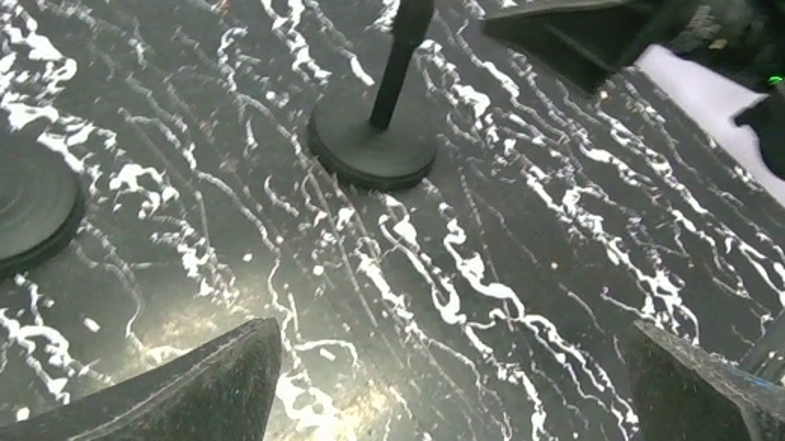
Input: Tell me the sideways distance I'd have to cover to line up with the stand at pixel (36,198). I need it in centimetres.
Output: 26.2 centimetres to the left
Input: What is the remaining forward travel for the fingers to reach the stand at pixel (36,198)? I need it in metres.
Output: 0.182 metres
